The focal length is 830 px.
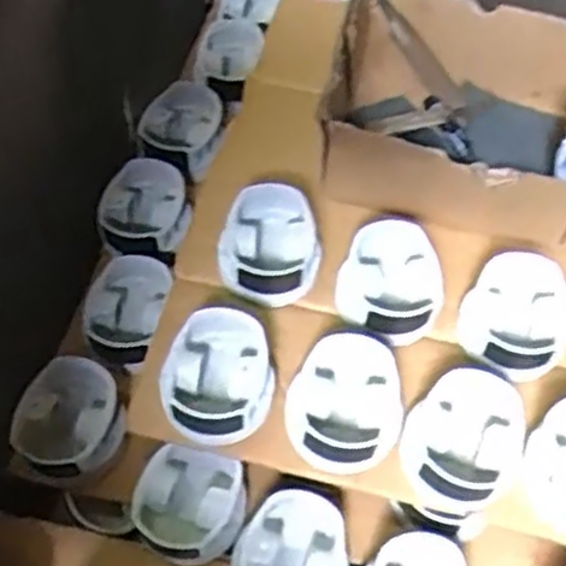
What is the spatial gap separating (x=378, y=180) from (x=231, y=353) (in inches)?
6.89

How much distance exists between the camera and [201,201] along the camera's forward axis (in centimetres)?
67.3

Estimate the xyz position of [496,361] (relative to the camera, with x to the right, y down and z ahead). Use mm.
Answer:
(147, 54, 569)

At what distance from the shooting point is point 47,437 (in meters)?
0.587

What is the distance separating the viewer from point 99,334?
62.1cm

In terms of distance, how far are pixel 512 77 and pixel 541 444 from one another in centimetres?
32.4

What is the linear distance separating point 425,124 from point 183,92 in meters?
0.214

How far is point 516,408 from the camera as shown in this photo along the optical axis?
536mm

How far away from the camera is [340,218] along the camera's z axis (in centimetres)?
67.4

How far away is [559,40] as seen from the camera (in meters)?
0.658

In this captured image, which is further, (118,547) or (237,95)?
(237,95)

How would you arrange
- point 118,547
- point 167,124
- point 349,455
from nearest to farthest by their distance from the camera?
point 349,455
point 118,547
point 167,124

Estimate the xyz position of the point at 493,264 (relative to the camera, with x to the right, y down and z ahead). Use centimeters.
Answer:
(14.9, -1.3, 58.5)

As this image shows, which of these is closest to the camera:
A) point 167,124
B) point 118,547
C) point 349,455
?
point 349,455

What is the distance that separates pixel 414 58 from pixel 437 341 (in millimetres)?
244

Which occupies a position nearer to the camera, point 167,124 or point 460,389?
point 460,389

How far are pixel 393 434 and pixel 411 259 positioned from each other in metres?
0.128

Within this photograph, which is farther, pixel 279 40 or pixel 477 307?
pixel 279 40

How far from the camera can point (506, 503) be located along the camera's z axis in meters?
0.545

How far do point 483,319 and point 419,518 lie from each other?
146mm

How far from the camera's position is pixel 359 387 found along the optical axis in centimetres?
55.7

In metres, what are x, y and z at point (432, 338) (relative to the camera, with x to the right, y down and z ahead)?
(0.109, 0.041, 0.606)

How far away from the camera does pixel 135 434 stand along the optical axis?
570 millimetres
